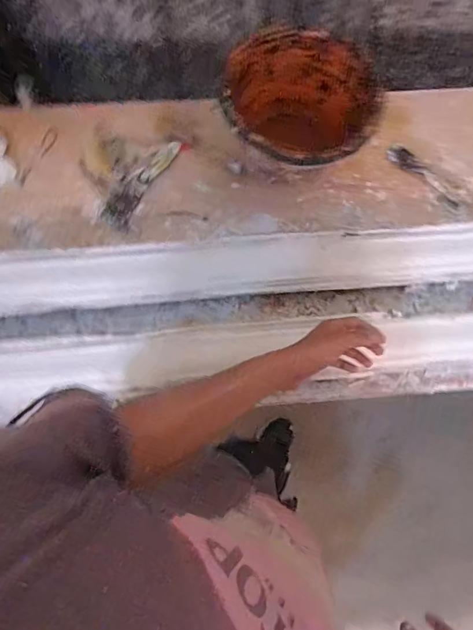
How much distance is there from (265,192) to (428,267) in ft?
1.035

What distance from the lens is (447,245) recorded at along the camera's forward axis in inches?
27.81

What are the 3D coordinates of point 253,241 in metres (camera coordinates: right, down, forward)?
(0.027, -0.117, 0.682)

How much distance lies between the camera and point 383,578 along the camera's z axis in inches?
63.93

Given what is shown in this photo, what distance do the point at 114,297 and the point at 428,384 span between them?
22.39 inches

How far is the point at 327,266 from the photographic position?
0.709 m

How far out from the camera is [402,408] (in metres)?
1.683

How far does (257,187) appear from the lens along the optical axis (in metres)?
0.790

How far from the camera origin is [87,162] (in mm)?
793

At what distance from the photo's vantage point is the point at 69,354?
666 millimetres

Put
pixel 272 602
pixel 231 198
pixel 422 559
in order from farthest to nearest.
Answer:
pixel 422 559 > pixel 231 198 > pixel 272 602

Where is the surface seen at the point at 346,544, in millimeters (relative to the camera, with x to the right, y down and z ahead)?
(429, 893, 1674)

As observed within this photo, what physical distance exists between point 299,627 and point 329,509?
1537 millimetres

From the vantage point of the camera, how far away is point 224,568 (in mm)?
240

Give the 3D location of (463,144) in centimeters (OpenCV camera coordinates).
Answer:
(44.5, -33.4, 84.3)

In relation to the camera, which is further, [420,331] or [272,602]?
[420,331]

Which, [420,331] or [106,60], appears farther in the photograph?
[106,60]

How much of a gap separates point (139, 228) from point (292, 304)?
30.9 cm

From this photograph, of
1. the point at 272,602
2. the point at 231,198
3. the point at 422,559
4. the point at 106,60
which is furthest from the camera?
the point at 422,559

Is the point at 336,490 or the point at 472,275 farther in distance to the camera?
the point at 336,490

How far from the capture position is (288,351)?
1.767ft

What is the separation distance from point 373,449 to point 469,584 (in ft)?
1.815

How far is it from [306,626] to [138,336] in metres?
0.462
